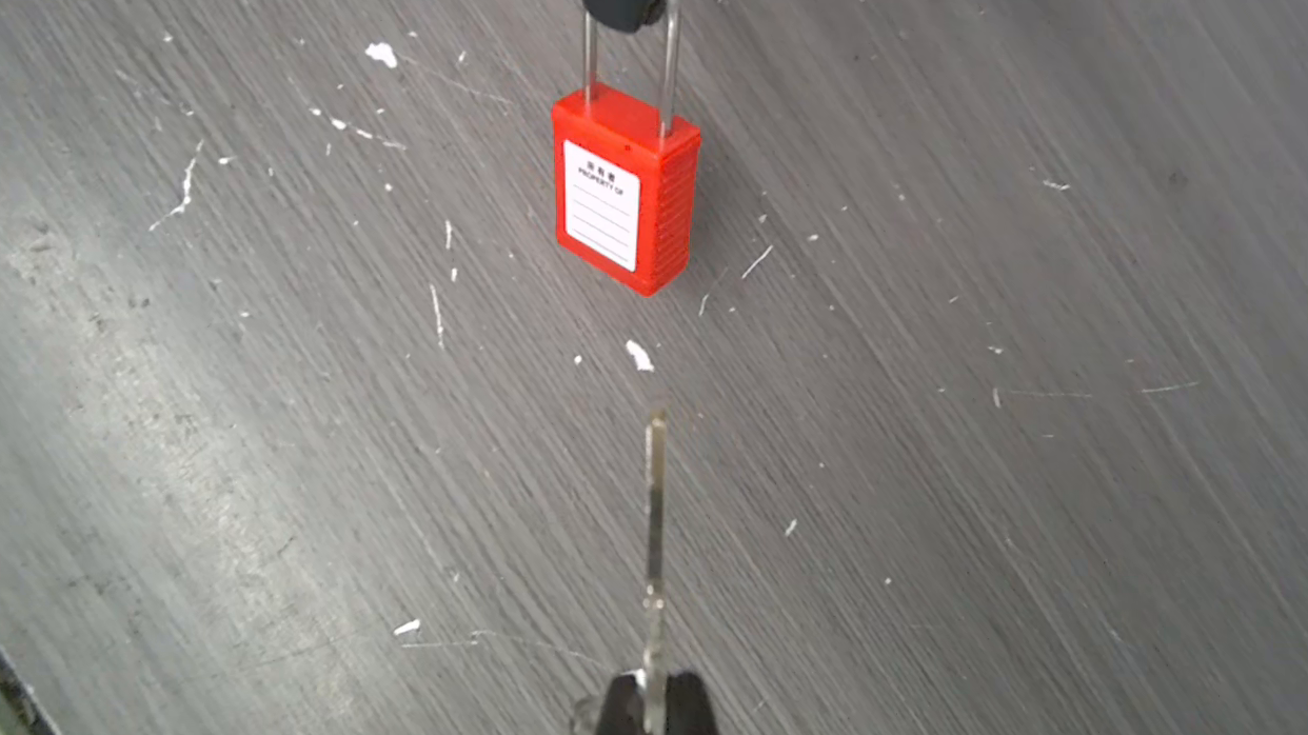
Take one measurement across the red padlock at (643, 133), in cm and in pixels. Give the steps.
Physical size ≈ 4.0 cm
Endpoints: (555, 137), (699, 131)
Size in pixels = √((699 - 555)² + (137 - 131)²) = 144 px
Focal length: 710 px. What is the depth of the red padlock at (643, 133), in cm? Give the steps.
Depth = focal length · physical size / size in pixels = 710 · 4.0 / 144 = 19.7 cm
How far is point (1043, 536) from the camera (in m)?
0.282
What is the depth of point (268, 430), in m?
0.235
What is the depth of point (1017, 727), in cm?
27.1
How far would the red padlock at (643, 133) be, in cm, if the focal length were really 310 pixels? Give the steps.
Depth = focal length · physical size / size in pixels = 310 · 4.0 / 144 = 8.6 cm
